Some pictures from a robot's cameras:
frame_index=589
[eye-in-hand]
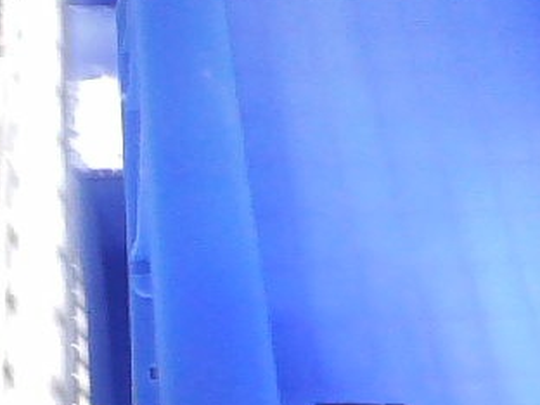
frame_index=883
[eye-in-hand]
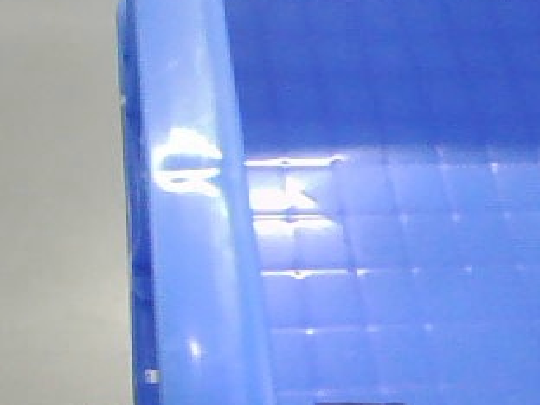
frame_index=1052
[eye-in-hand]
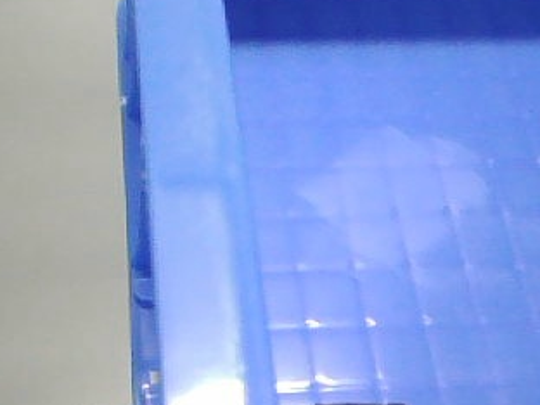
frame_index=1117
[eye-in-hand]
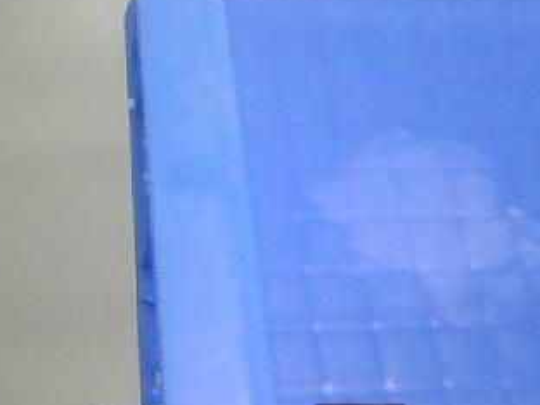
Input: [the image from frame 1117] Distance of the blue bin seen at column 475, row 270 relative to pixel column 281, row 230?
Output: I'd say 2.8 in.
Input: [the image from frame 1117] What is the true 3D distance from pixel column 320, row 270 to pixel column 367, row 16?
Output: About 4.6 in apart.
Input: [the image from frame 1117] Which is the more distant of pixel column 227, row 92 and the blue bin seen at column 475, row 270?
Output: I'd go with the blue bin seen at column 475, row 270.
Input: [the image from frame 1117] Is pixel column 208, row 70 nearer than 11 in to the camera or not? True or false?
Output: True.
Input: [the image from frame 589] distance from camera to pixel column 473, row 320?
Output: Approximately 12.1 in.
